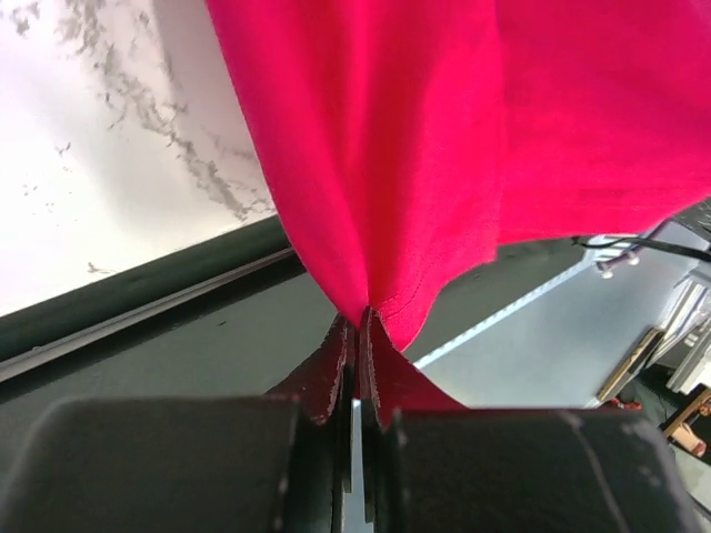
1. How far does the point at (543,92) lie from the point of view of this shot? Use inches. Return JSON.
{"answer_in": 7}
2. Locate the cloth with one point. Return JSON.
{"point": [444, 146]}
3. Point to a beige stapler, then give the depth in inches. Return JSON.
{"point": null, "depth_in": null}
